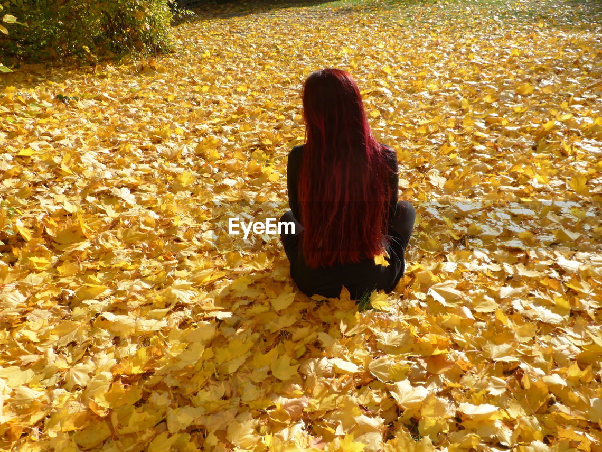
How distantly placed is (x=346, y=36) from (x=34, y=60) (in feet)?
17.7

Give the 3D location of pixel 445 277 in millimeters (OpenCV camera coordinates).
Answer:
(811, 290, 2146)

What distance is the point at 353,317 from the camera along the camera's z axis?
1.91 m

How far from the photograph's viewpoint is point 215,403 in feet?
5.09

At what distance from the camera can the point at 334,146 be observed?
5.38ft

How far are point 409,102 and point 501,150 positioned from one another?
149 cm

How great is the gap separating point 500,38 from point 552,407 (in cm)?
695

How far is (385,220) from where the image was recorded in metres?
1.96

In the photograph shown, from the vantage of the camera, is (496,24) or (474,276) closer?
(474,276)

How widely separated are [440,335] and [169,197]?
2058mm

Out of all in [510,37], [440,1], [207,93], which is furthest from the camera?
[440,1]

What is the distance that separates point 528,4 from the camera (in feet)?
29.3

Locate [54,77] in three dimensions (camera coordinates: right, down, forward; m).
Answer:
(-3.14, -1.89, 5.05)

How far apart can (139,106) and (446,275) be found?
3.75 meters

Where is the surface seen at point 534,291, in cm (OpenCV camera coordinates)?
(123, 34, 199)

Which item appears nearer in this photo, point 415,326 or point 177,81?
point 415,326

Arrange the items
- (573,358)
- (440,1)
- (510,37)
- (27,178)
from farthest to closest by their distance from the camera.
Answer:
(440,1) → (510,37) → (27,178) → (573,358)

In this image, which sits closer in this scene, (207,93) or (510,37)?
(207,93)

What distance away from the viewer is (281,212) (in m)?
2.81

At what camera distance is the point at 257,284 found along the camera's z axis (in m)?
2.21

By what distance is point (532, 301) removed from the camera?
1.93 meters

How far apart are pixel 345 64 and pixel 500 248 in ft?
15.6

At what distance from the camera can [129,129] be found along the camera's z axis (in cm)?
377
